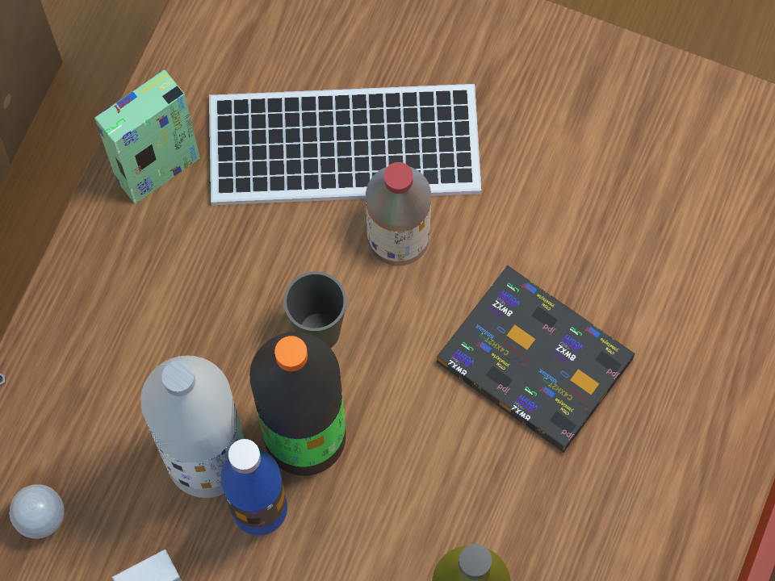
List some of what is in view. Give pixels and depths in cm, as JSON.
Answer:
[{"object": "keyboard", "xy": [341, 142], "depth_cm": 234.6}, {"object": "cup", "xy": [316, 306], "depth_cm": 227.7}]

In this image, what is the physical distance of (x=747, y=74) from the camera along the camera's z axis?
238.8cm

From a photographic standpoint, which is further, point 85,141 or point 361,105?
point 85,141

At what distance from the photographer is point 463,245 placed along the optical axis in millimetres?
2324

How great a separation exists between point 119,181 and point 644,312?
60.0 cm

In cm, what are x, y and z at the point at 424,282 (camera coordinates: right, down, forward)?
(4.0, -0.9, 231.0)

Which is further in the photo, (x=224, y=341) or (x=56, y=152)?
(x=56, y=152)

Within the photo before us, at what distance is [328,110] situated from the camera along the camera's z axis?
2362 millimetres

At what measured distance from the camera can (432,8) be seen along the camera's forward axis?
2.417 m

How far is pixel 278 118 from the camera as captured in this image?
2.356 m

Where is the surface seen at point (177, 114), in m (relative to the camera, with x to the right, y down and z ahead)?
(-0.223, -0.186, 2.221)

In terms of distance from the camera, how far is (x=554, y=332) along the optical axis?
2.265 metres

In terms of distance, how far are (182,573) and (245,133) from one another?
49.8 centimetres

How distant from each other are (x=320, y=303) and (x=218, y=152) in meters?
0.217

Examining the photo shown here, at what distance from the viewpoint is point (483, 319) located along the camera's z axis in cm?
227.0

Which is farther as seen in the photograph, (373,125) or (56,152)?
(56,152)

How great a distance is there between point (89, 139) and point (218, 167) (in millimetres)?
952

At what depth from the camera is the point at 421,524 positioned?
2223 millimetres
